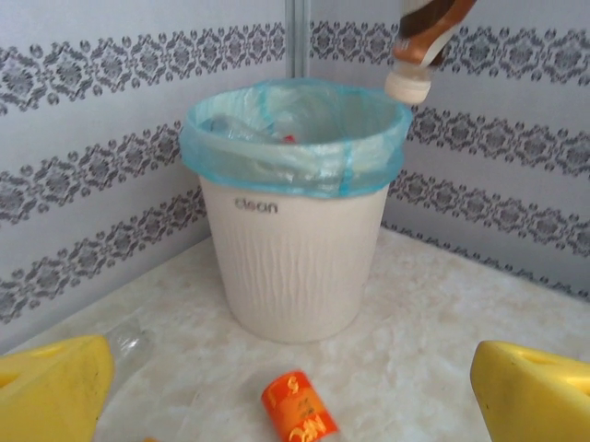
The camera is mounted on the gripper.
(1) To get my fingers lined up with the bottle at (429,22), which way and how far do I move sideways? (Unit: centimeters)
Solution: right by 9.0
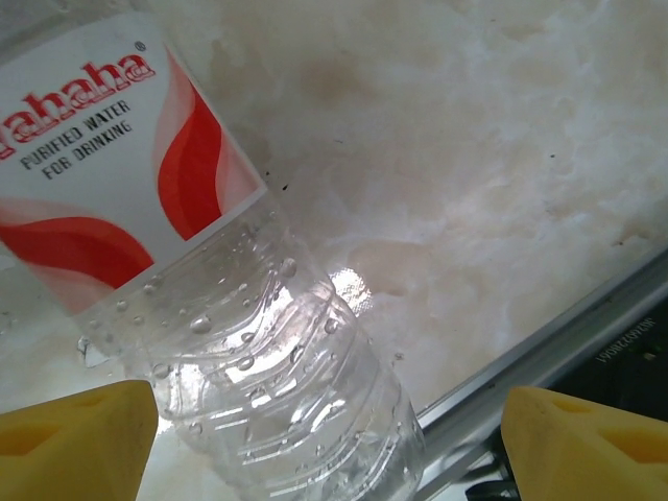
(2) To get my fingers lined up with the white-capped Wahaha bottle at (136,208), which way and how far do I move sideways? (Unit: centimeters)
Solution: left by 4.1
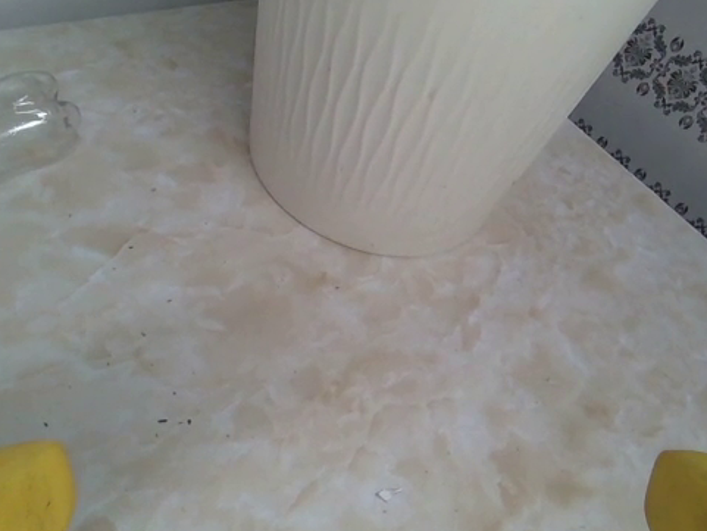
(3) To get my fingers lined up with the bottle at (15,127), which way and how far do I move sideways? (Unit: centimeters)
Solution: left by 22.3
